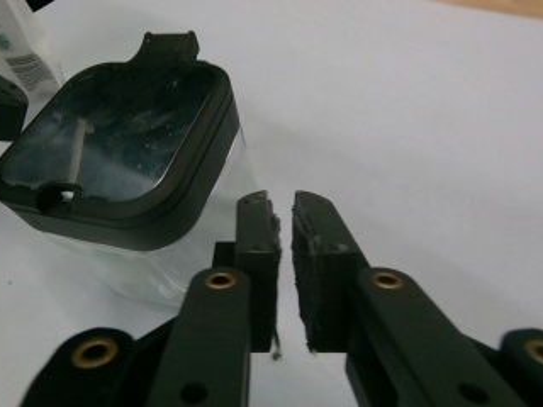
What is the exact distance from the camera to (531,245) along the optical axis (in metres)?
0.166

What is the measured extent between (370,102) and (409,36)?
8.1cm

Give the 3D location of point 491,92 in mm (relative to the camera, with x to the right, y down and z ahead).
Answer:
(132, -67, 228)

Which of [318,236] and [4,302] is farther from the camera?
[4,302]

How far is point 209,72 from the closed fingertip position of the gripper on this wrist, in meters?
0.065

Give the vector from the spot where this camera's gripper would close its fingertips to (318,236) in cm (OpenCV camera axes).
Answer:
(0.7, -0.1, -3.3)

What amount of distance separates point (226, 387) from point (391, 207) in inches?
6.22

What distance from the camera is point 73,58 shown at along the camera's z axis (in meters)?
0.341

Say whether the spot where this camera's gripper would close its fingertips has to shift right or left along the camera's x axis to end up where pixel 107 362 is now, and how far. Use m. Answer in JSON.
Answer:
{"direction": "left", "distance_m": 0.027}

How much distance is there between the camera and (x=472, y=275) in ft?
0.529

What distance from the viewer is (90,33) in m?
0.370

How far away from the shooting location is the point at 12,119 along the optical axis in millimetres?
168

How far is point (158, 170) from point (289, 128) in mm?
140

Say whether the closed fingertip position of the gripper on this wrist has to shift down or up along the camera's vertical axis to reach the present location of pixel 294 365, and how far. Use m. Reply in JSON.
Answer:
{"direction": "down", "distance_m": 0.058}

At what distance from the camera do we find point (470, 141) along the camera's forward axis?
0.678 ft

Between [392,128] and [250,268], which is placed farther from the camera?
[392,128]

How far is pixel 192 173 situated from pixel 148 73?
0.180 ft

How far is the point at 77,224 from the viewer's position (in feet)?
0.350

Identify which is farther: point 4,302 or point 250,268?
point 4,302

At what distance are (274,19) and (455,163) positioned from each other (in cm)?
21.4

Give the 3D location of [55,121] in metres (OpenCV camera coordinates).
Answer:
(-0.080, -0.030, 0.131)

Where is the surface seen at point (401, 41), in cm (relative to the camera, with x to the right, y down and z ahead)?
(9.5, -11.9, 27.5)

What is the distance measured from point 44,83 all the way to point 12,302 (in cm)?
18.8

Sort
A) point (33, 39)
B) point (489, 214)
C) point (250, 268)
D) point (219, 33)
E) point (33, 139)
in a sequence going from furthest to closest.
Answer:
point (219, 33) → point (33, 39) → point (489, 214) → point (33, 139) → point (250, 268)

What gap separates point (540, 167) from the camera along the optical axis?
0.190 metres

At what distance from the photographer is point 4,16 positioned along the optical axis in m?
0.241

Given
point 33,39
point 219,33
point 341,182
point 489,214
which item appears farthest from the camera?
point 219,33
